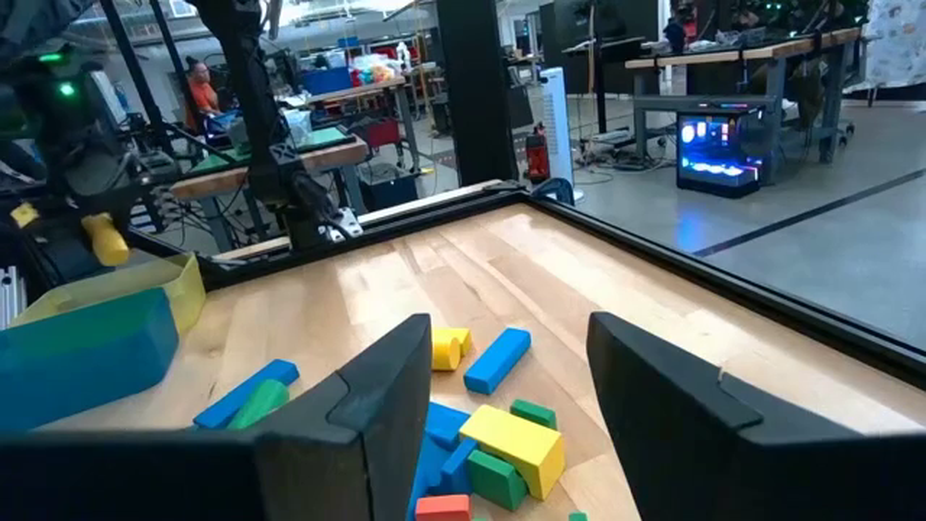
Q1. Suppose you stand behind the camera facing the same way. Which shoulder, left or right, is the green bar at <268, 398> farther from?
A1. right

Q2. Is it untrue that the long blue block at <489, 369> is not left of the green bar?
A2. no

